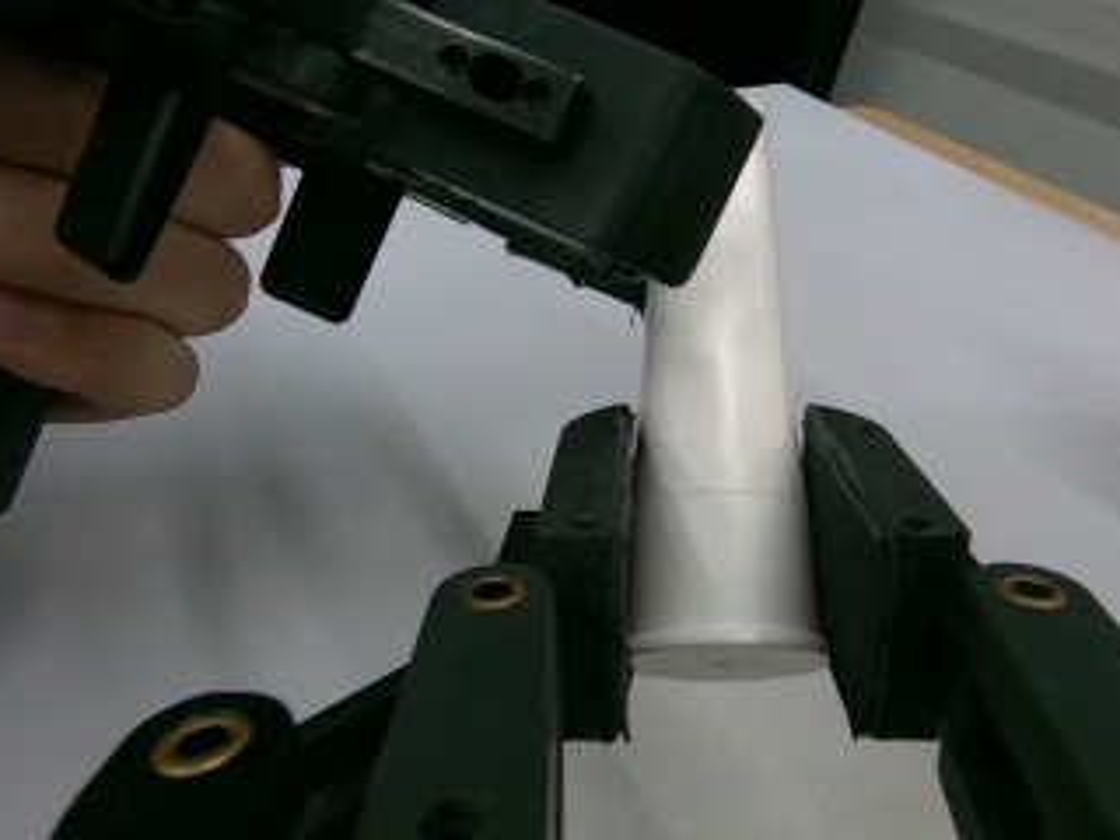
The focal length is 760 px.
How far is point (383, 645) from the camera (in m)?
0.176
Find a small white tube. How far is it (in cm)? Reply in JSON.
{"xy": [722, 621], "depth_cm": 7.6}
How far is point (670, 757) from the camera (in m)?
0.161
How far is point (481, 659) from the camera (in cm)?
5.6
